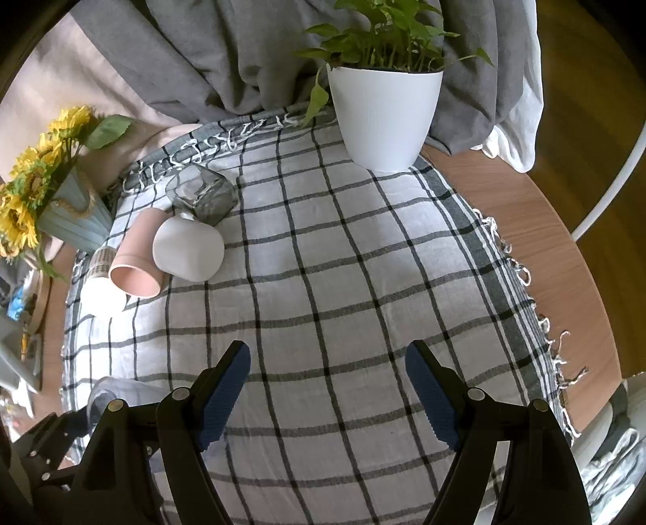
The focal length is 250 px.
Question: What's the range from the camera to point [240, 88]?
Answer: Looks like 32 centimeters.

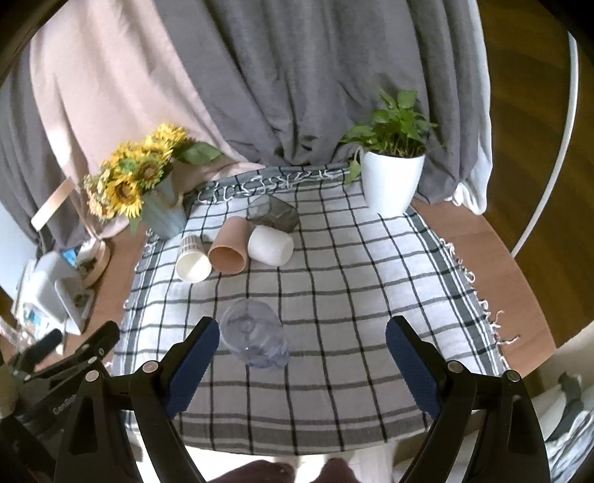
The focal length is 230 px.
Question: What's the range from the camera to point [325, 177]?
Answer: Looks like 61 centimeters.

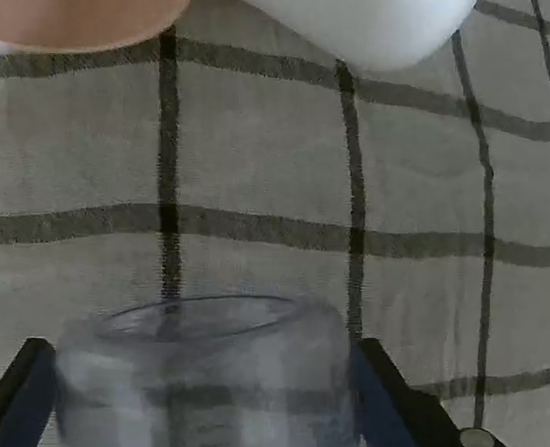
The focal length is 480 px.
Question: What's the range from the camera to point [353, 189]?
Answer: Looks like 15 centimeters.

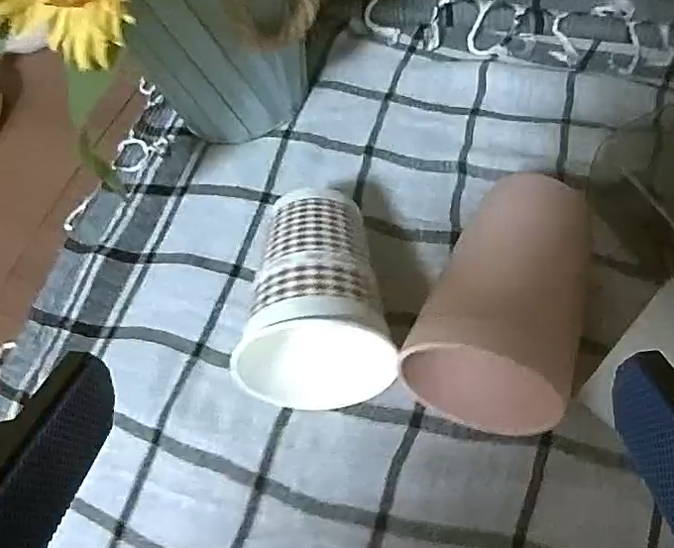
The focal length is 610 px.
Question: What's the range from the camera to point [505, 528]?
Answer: Looks like 25 centimeters.

